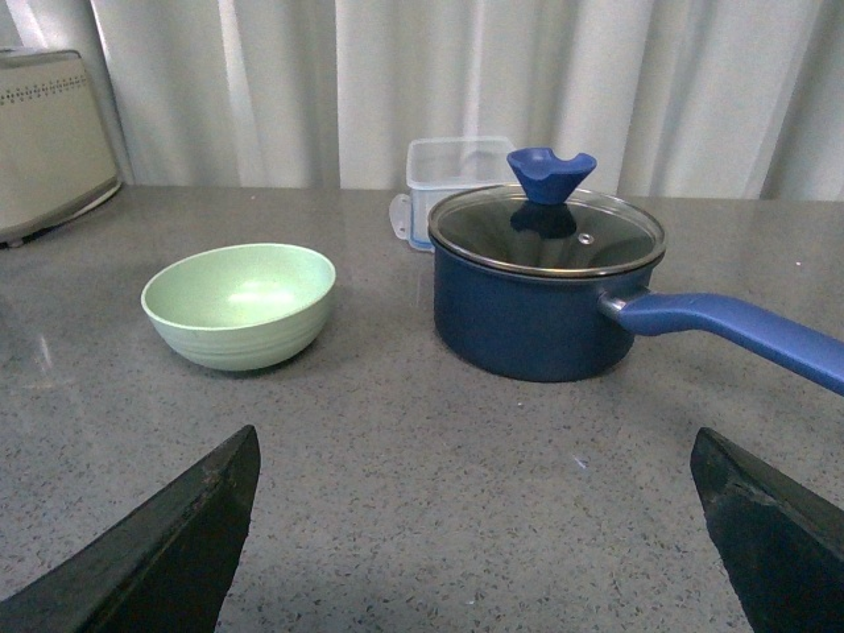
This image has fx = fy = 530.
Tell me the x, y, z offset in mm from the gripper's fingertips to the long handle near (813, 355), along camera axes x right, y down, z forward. (168, -8, 133)
